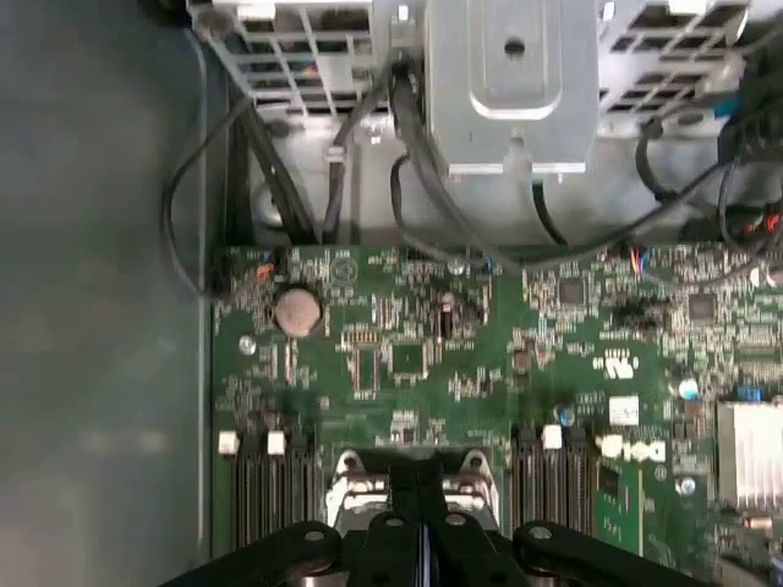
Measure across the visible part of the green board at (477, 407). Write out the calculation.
True size ≈ 22.4 cm
Endpoints: (214, 395), (714, 418)
Apparent size = √((714 - 214)² + (418 - 395)²) = 501 px
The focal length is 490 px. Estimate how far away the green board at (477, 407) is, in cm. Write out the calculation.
Distance from the camera = focal length × true size / apparent size = 490 × 22.4 / 501 = 21.9 cm
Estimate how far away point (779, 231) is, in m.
0.21
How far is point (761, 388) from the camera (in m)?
0.21
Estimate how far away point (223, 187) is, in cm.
23.3
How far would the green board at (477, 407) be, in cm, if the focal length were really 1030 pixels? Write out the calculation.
Distance from the camera = focal length × true size / apparent size = 1030 × 22.4 / 501 = 46.1 cm
